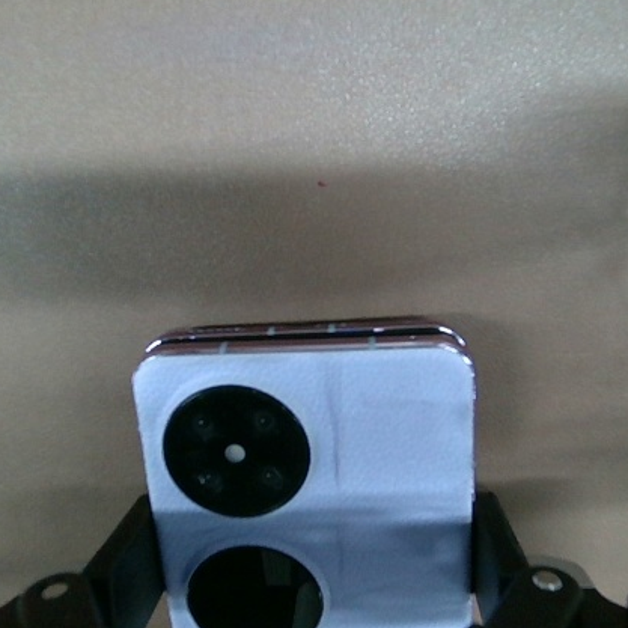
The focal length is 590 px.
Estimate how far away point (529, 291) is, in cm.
13.8
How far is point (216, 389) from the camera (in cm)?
12.1
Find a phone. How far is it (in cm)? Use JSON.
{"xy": [309, 446], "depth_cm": 12.5}
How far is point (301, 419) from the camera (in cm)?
12.4
